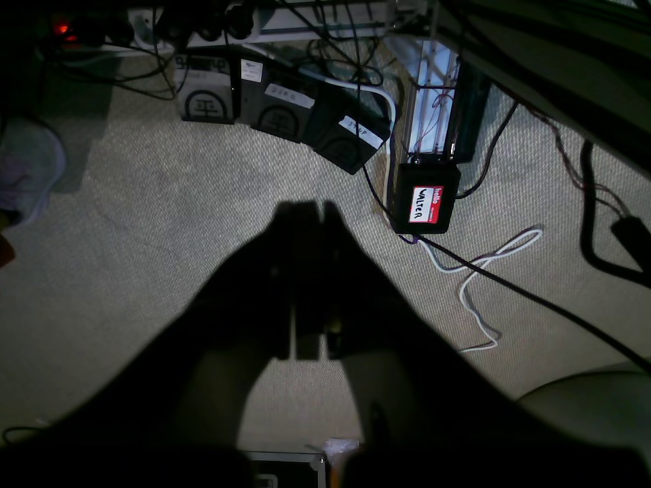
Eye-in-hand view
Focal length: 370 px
Tell me the distance from the camera to the carpeted floor seen at [148, 223]. [cm] A rough figure will do. Approximately 83 cm.
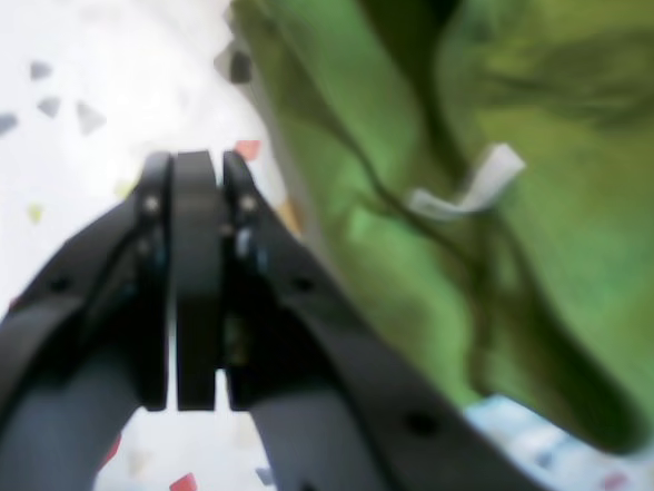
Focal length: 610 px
Tell me the distance from the camera to the surface at [310, 37]. [cm] A rough figure will do. Approximately 18 cm.
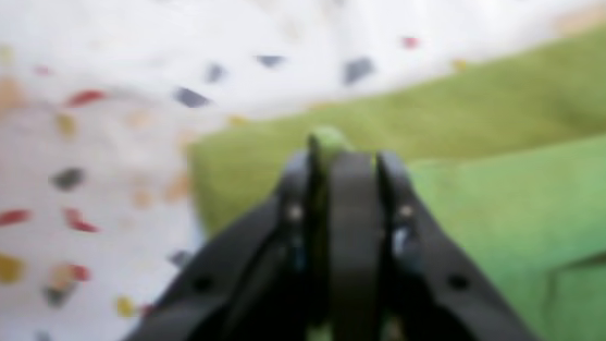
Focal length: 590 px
Tell me the distance from the camera to the surface at [106, 19]. [cm] A rough figure will do. Approximately 21 cm.
